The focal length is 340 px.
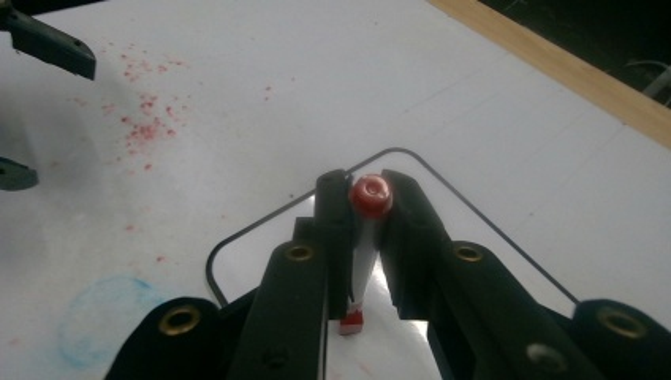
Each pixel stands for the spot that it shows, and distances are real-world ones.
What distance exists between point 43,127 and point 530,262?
0.331 m

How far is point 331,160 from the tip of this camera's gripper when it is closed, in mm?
133

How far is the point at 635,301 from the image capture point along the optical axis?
0.660ft

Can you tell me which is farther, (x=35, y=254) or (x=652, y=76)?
(x=652, y=76)

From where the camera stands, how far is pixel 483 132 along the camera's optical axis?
0.272 meters

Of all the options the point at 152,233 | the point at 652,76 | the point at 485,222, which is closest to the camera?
the point at 152,233

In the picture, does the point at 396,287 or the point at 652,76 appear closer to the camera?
the point at 396,287

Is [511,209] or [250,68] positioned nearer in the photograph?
[511,209]

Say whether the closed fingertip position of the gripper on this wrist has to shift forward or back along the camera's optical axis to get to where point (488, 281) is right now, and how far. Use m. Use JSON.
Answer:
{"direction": "back", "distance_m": 0.048}

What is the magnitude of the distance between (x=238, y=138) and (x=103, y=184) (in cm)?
8.9

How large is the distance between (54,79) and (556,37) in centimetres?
191.1

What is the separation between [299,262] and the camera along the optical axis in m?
0.071

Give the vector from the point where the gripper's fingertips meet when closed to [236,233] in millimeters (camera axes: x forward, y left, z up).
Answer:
(90, 66, -17)

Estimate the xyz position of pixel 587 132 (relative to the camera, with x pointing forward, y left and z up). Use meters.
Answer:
(0.284, -0.211, 0.049)

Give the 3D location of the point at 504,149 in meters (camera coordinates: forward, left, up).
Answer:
(0.263, -0.131, 0.032)

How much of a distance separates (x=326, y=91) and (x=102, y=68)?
181mm

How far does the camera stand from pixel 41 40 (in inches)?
7.11

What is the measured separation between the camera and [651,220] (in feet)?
0.776

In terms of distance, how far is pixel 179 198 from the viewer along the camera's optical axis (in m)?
0.213

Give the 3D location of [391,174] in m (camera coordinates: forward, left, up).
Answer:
(0.105, -0.018, 0.005)

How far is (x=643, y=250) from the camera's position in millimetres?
221

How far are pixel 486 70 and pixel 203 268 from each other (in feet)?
0.972

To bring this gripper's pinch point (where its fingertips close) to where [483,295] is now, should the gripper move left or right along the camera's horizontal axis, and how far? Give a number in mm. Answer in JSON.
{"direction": "right", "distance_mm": 18}

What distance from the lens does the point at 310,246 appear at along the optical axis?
0.076 metres

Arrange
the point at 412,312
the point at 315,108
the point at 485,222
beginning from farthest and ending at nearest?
the point at 315,108, the point at 485,222, the point at 412,312

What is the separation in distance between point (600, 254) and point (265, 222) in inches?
8.38

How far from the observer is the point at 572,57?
0.382 meters
